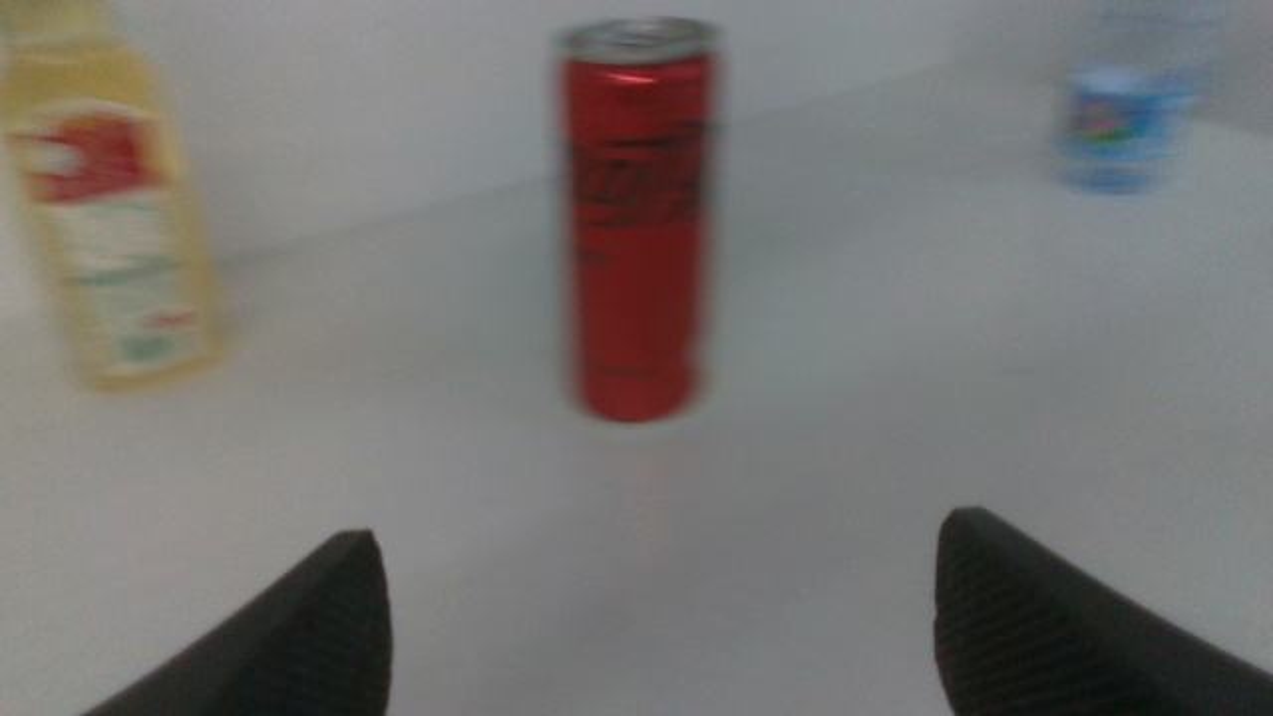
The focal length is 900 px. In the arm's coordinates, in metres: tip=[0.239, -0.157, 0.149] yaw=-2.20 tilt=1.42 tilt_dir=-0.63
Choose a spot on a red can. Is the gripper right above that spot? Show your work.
Red can: at (637, 209)
Where the gripper would land: below the picture
Gap right in the picture ~ -0.002 m
Gap up in the picture ~ 0.205 m
Picture right, in the arm's axes = (cos(yaw), sin(yaw)) = (cos(-2.20), sin(-2.20)) = (-0.589, -0.808)
Picture up, in the arm's axes = (-sin(yaw), cos(yaw)) = (0.808, -0.589)
Move = gap right * picture right + gap up * picture up = -0.002 * (-0.589, -0.808) + 0.205 * (0.808, -0.589) = (0.167, -0.119) m
Target = tip + move = (0.239, -0.157) + (0.167, -0.119) = (0.406, -0.276) m
Length of the move = sqrt(0.167**2 + (-0.119)**2) = 0.205 m
Lined up (within 0.02 m)? 0.205 >= 0.02, so no
